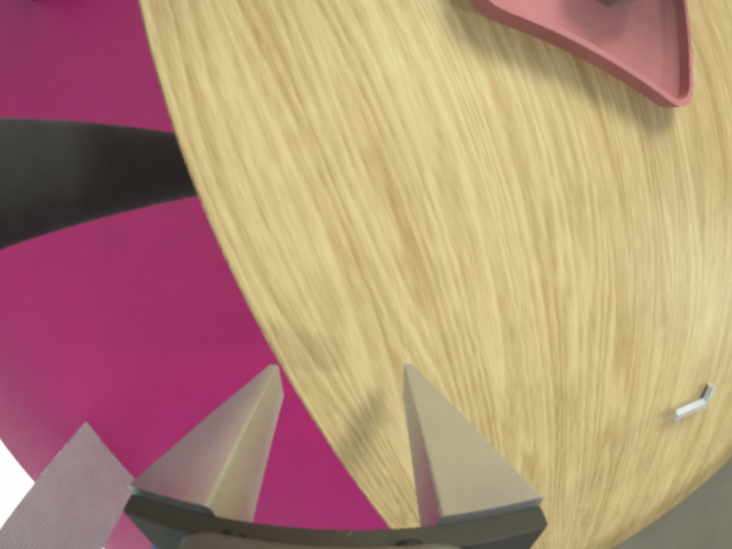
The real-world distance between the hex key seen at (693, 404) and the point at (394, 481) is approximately 0.231 m.
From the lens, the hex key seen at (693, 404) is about 0.146 m away.
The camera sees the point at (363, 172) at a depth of 0.108 m.
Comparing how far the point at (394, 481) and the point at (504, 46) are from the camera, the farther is the point at (394, 481).
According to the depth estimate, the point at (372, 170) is 0.107 m from the camera.
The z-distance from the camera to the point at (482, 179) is 0.108 m.
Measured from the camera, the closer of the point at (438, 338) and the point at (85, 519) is the point at (438, 338).
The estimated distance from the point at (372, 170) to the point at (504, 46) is 0.069 m.
